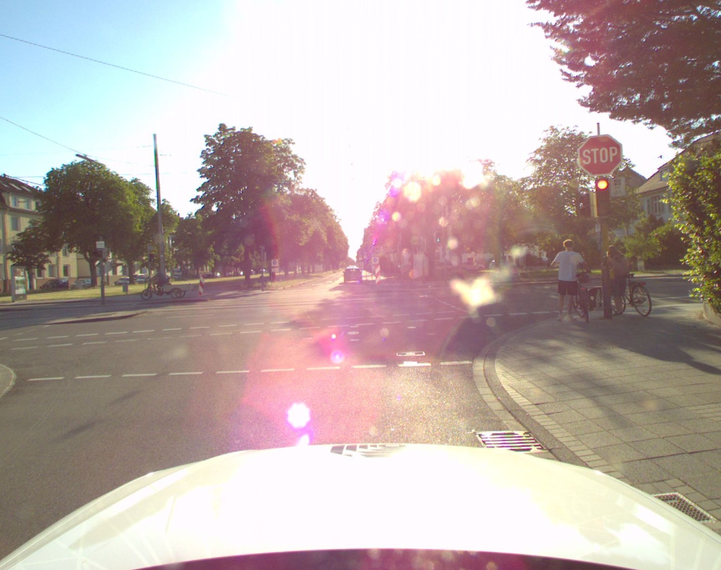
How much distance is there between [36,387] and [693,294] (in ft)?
36.9

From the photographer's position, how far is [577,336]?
837cm

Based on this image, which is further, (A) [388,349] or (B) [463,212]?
(B) [463,212]

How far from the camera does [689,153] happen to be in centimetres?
908

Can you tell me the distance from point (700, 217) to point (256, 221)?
1292 inches

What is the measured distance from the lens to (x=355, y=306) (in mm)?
16321

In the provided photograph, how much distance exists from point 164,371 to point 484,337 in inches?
235

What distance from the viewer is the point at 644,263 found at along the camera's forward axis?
35.3m

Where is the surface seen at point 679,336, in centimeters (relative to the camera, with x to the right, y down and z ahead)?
(513, 80, 750)

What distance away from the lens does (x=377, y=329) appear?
10.8 meters

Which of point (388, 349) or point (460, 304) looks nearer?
point (388, 349)

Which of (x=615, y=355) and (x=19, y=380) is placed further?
(x=19, y=380)

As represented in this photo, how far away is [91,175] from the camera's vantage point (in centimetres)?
5681

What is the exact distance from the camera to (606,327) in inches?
358

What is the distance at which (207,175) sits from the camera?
129 ft

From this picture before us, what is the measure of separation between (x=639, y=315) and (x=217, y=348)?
9.10 metres

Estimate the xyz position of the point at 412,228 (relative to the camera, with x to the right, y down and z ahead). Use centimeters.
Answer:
(421, -457, 3768)

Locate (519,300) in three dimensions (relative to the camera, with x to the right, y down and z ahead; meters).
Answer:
(5.40, 0.51, 15.80)

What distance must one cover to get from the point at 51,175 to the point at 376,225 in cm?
3959

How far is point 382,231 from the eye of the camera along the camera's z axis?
46.1m

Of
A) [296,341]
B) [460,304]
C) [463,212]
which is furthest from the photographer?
[463,212]

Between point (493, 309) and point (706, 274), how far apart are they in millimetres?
5909

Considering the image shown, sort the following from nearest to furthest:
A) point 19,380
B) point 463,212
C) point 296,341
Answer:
point 19,380
point 296,341
point 463,212
